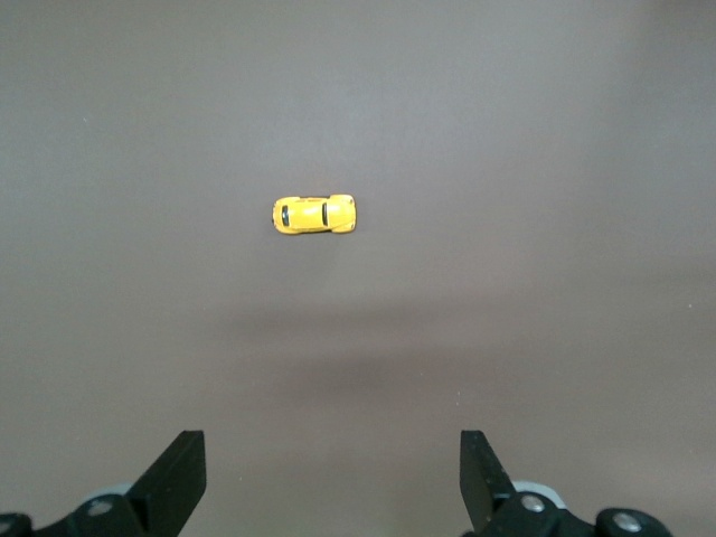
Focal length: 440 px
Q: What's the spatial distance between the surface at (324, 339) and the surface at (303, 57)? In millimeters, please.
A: 365 mm
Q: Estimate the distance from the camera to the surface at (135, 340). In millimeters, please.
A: 599 mm
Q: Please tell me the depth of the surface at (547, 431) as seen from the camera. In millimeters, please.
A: 619 mm
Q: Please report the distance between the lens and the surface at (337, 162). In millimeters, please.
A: 558 mm
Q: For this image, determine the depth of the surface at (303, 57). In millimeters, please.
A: 536 mm
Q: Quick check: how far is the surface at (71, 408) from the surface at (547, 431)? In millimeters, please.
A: 685 mm
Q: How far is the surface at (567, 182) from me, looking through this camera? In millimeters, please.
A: 561 mm
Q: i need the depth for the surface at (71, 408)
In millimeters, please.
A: 616 mm
